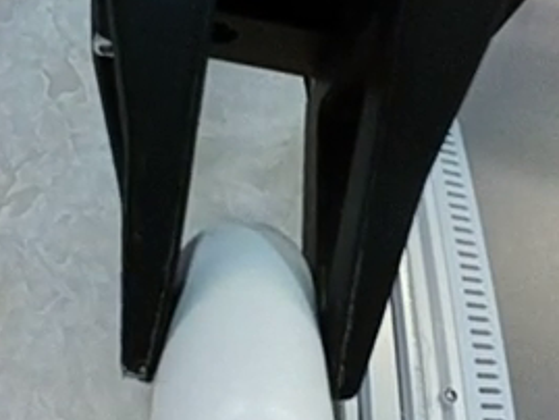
Quick one: depth of the spot at (433, 92)? ~0.102 m.
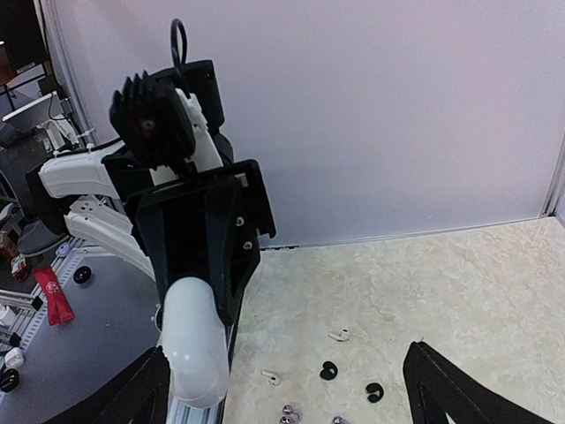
Quick one: depth of the spot at (306, 259)? ~0.554 m.
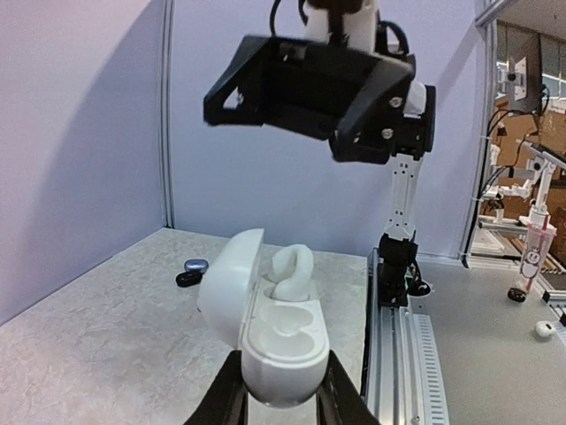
Quick one: depth of the spot at (397, 152)? ~0.534 m.
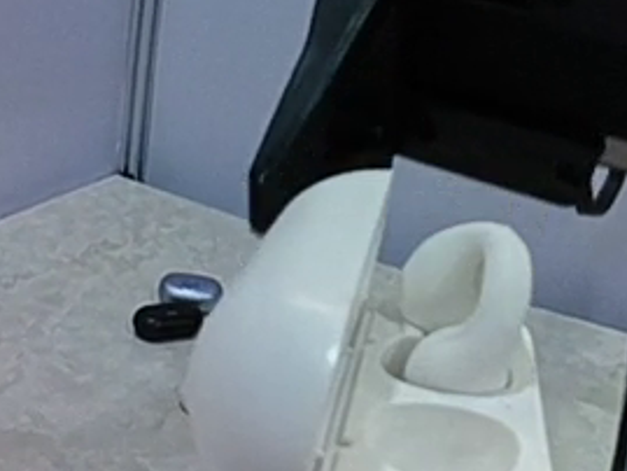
Quick one: depth of the spot at (257, 108)? ~1.037 m.
